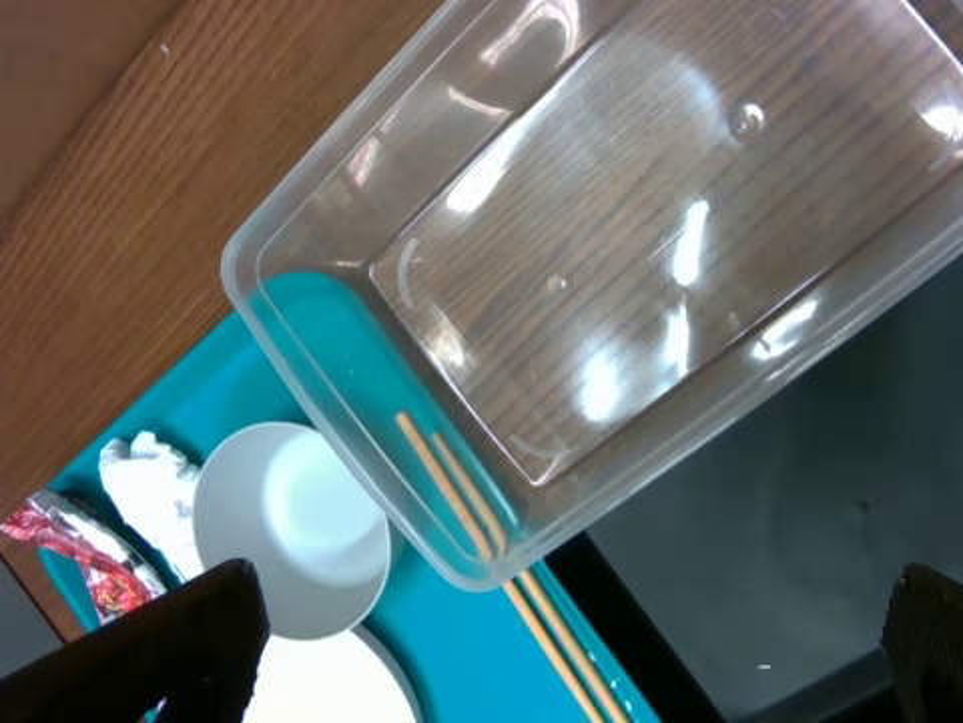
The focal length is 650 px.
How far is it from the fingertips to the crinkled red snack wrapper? 441 millimetres.
